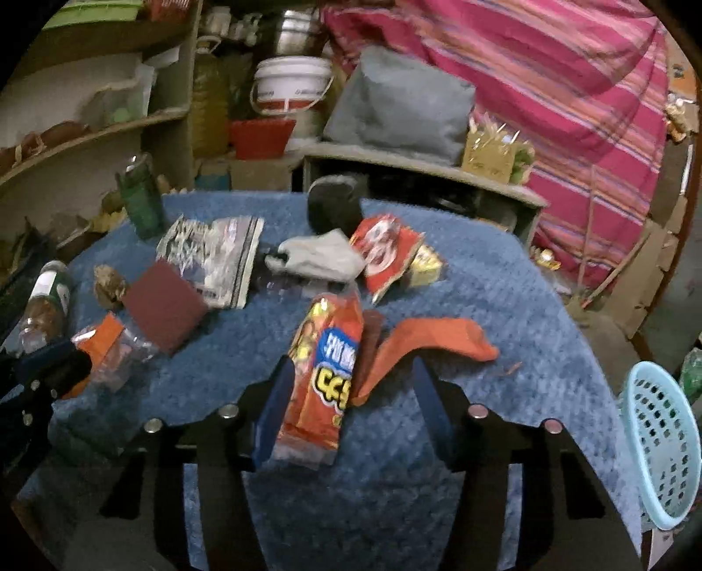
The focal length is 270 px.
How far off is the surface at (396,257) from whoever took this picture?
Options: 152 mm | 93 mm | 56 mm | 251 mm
251 mm
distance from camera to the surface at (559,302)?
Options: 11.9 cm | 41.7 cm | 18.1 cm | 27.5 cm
27.5 cm
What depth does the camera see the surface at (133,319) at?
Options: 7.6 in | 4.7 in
7.6 in
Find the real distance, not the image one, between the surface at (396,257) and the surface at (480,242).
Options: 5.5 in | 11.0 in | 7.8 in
7.8 in
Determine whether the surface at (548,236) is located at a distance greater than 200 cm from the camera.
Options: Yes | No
No
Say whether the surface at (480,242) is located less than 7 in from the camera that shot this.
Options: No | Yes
No
